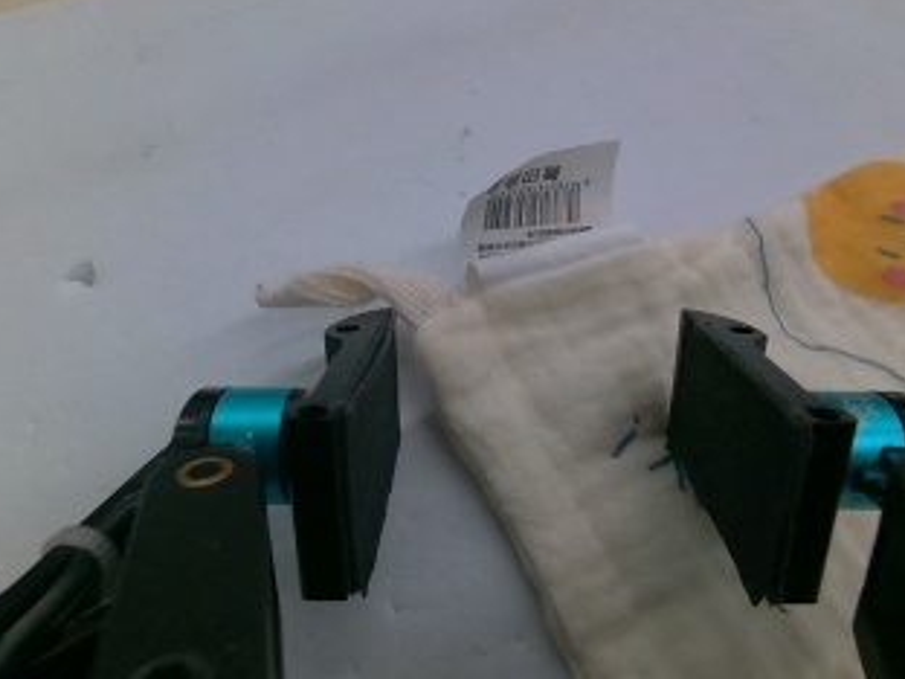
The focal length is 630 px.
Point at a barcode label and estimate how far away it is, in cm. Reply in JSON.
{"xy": [538, 207], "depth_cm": 10.3}
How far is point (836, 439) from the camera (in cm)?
6.3
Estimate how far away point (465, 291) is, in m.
0.10
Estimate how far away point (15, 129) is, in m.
0.14
